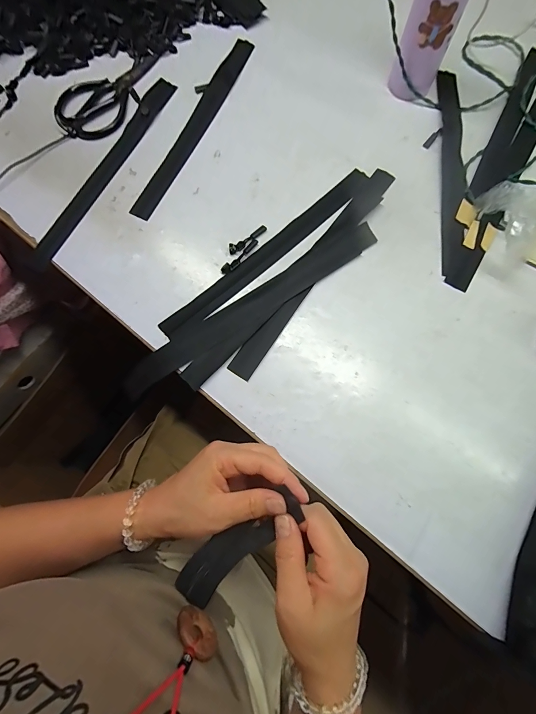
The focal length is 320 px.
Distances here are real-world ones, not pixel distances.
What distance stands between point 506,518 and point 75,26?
90.9 cm

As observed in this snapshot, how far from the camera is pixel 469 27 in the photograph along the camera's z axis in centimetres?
52.4

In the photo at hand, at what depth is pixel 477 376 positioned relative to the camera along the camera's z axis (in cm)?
38.9

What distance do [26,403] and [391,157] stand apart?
33.99 inches

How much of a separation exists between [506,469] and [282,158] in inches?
19.47

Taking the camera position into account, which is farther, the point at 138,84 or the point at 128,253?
the point at 138,84

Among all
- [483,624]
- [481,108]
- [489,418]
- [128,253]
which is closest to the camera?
[483,624]

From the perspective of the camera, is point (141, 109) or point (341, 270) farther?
point (141, 109)

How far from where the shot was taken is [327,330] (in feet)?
1.334

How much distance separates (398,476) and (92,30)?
795 millimetres

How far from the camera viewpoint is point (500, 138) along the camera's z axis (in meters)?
0.465

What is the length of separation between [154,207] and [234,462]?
374mm

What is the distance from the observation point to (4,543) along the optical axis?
10.65 inches

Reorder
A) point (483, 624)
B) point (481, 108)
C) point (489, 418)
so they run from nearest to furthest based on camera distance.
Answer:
point (483, 624) → point (489, 418) → point (481, 108)

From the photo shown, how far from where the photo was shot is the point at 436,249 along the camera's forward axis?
42.9 centimetres

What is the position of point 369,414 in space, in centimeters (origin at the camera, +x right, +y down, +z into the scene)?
(11.9, 6.7, 38.1)

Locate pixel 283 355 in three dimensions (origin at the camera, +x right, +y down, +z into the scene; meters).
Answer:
(0.019, -0.002, 0.400)

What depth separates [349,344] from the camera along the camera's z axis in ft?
1.316

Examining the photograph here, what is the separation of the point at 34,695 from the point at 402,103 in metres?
0.720

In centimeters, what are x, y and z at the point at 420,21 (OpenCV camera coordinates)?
(19.3, -42.4, 41.0)

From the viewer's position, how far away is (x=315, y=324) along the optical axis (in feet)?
1.339

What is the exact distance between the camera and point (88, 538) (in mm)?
286

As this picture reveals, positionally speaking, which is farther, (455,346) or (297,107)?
(297,107)
